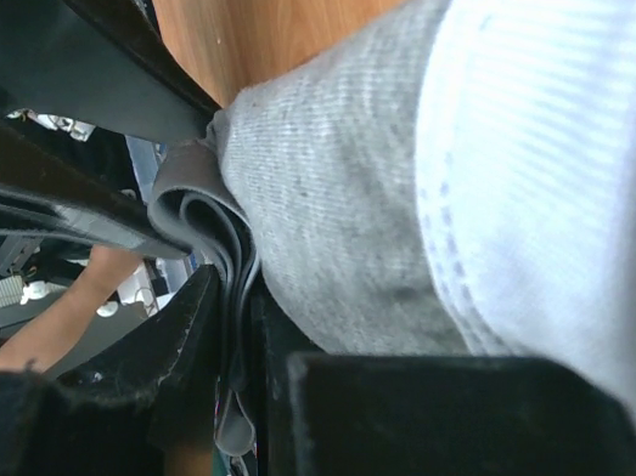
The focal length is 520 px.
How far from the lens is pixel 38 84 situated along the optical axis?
0.16 m

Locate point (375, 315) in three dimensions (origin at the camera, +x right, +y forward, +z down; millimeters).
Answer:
(9, 89, 13)

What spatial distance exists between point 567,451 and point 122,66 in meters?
0.14

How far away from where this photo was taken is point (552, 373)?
0.119 ft

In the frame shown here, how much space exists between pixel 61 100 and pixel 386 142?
0.13 m

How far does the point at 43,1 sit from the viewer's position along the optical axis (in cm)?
12.7

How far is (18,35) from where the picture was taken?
142 mm

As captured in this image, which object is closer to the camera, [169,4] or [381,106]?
[381,106]

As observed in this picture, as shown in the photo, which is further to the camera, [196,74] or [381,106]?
[196,74]

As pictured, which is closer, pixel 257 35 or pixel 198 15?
pixel 257 35

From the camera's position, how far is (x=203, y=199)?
12.1cm

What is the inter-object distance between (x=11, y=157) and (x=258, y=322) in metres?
0.07

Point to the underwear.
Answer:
(332, 208)

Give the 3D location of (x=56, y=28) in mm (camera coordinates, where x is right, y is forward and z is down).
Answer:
(-71, 133, -57)

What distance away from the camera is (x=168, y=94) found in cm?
13.8

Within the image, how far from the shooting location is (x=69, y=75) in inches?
5.83

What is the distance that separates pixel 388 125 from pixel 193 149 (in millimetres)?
74

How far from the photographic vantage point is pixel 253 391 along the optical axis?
119 millimetres
